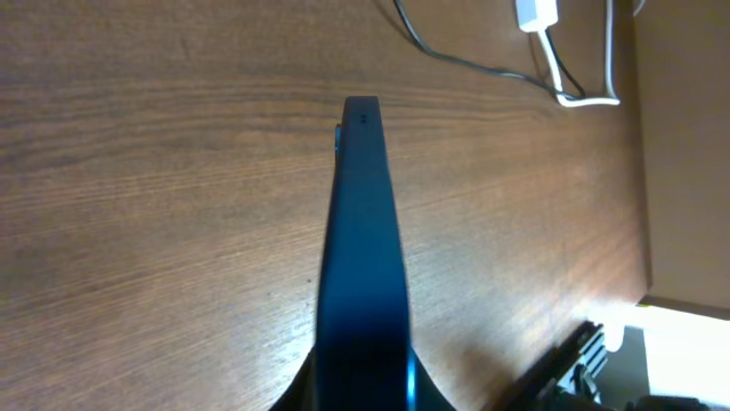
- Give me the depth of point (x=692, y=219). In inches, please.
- 28.4 in
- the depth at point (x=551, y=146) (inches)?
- 19.6 in
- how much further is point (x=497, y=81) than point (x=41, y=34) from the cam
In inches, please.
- 9.6 in
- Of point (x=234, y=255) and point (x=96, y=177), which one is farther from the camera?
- point (x=234, y=255)
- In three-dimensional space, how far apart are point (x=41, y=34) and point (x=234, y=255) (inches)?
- 5.6 in
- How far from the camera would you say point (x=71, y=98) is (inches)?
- 7.1 in
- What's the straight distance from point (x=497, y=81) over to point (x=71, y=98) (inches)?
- 15.3 in
